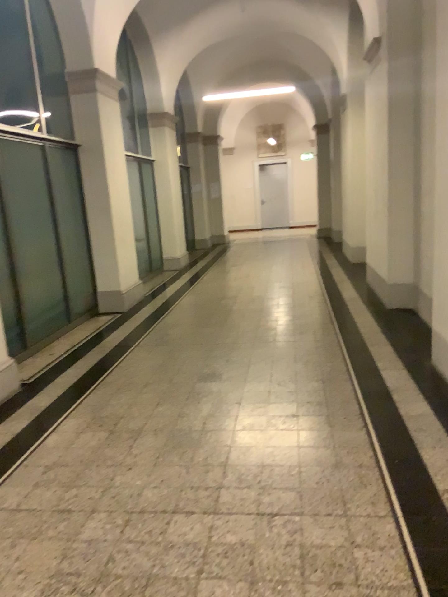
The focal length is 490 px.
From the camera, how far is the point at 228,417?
3.27 m

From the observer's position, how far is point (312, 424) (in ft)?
10.2

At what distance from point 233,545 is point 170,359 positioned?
253cm

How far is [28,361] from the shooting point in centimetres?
443

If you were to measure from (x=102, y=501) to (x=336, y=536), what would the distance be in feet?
3.74

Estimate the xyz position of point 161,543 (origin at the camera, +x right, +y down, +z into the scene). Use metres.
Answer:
(-0.27, 1.09, 2.13)

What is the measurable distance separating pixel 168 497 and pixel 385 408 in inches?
61.8

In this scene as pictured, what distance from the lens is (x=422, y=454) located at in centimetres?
263

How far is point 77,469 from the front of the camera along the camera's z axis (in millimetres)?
2781

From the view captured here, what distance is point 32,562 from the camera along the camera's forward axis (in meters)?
2.08

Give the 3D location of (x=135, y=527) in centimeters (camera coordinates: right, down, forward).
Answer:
(-40, 107, 225)

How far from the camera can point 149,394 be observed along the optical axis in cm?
375

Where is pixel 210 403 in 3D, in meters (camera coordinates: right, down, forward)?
(-0.09, 0.79, 3.51)

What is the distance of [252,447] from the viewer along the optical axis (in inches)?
113

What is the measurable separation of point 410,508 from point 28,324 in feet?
12.4

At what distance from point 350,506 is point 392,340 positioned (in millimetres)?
2489

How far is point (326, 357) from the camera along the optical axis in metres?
4.28

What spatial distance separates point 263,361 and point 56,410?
173 cm
